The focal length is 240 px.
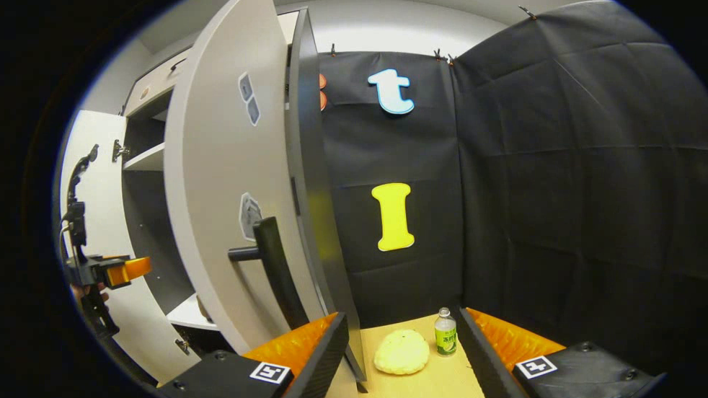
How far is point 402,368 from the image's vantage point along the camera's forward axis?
497mm

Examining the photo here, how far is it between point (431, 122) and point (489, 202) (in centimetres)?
50.3

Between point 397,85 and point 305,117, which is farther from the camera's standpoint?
point 397,85

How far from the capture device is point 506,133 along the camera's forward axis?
711 millimetres

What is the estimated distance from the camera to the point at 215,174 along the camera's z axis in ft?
0.448

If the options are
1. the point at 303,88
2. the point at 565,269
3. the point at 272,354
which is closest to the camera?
the point at 272,354

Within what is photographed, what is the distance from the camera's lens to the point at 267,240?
0.434ft

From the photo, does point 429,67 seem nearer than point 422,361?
No

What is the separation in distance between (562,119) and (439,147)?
0.603m

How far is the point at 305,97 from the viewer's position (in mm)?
396

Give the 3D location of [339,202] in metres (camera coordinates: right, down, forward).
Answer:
(-0.063, 0.015, 0.970)

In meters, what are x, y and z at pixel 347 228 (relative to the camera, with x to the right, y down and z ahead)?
(-0.028, 0.140, 0.976)

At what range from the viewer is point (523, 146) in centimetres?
64.0

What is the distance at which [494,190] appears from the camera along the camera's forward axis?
0.819 metres

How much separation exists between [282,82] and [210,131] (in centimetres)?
25.8

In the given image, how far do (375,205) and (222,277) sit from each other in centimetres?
89.1

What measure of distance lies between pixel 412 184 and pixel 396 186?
0.078 meters

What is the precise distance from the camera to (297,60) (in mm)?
338

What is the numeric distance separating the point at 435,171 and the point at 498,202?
0.336 metres

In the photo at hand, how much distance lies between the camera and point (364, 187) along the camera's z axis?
0.984m

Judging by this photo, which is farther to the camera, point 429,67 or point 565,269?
point 429,67

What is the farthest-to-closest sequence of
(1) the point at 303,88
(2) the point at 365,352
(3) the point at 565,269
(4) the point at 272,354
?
(2) the point at 365,352 > (3) the point at 565,269 > (1) the point at 303,88 > (4) the point at 272,354

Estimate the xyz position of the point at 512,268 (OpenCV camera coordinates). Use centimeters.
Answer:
(63.5, 32.0, 73.4)
